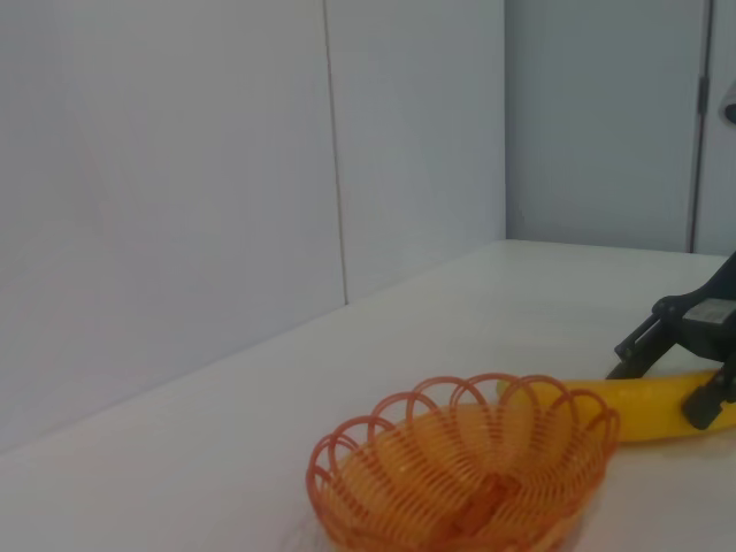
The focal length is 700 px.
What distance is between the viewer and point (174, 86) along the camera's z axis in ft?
1.699

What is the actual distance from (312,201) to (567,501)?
0.392 meters

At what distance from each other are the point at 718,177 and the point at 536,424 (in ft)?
1.952

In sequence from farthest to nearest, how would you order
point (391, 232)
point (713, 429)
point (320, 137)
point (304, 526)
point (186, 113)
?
1. point (391, 232)
2. point (320, 137)
3. point (186, 113)
4. point (713, 429)
5. point (304, 526)

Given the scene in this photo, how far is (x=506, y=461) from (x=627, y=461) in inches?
2.99

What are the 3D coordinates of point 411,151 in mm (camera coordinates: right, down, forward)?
(56, -143, 780)

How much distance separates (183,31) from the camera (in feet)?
1.699

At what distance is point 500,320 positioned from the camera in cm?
65.4

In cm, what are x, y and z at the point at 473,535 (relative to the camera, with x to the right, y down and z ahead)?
(5.3, 12.0, 33.0)

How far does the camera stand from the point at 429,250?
2.766 feet

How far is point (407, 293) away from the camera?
0.758 metres

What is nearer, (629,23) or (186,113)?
(186,113)

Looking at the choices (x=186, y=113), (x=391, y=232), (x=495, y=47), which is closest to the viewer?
(x=186, y=113)

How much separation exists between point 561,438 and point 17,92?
377 mm

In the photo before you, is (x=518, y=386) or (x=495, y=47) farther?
(x=495, y=47)

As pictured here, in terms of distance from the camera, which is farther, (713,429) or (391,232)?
(391,232)

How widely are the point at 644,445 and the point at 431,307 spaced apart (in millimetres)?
310

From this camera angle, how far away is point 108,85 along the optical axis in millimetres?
476

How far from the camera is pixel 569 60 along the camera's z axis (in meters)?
0.905

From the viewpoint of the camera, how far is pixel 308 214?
657mm

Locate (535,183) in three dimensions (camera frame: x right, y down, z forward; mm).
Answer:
(242, -133, 973)

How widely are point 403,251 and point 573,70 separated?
0.343 meters

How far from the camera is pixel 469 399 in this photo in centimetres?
49.7
